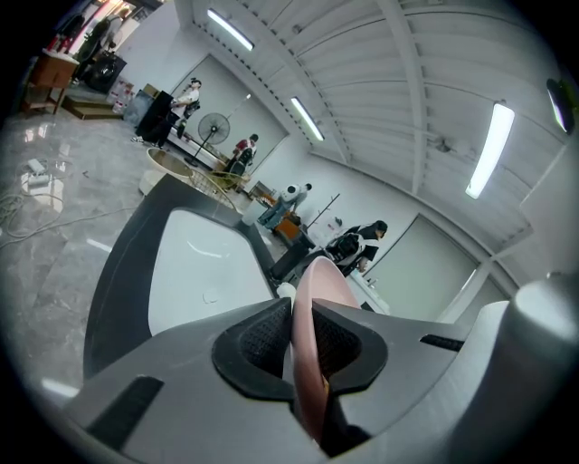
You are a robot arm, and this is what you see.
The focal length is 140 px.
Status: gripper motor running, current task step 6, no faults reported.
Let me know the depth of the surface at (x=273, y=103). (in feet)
10 feet.
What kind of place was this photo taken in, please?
It was taken indoors, in a large workshop-like room with white walls and a shiny grey floor.
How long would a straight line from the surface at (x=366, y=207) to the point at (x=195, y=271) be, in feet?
Roughly 11 feet.
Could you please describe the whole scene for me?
A gripper holds a pink, curved object in the foreground, with a dark-edged table with a white top just beyond it. Behind that is a large white room where several people are working near equipment, and bright lights hang from the ceiling. The view is tilted and has the rounded look of a wide-angle lens.
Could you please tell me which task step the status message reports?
The status message reports task step 6.
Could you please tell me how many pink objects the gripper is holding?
The gripper is holding one pink object.
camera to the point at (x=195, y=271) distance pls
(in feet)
1 foot from the camera.
